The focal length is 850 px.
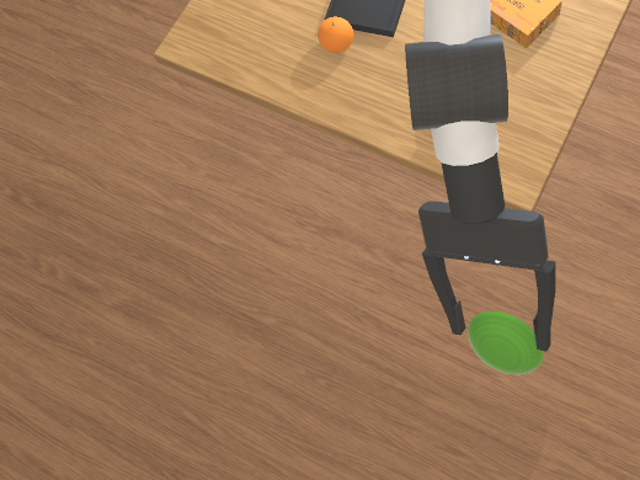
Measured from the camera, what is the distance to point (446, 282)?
904mm

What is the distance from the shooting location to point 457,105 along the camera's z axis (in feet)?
2.377

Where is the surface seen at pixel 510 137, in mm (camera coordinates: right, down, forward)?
(307, -165, 1341)

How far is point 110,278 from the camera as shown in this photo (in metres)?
2.268

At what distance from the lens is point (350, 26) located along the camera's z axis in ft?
4.632

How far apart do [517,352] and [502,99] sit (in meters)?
0.306

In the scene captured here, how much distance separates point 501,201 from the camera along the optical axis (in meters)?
0.803

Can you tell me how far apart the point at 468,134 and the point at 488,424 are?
53.76 inches

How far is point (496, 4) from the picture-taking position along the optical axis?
1385 mm

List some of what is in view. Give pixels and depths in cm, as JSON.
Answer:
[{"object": "bowl", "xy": [504, 342], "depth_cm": 89.9}, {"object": "box", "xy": [520, 4], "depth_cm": 137.7}]

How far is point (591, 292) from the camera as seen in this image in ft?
6.710

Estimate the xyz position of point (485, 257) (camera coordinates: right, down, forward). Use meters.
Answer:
(0.166, 0.018, 0.838)

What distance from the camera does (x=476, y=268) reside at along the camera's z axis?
6.933 ft
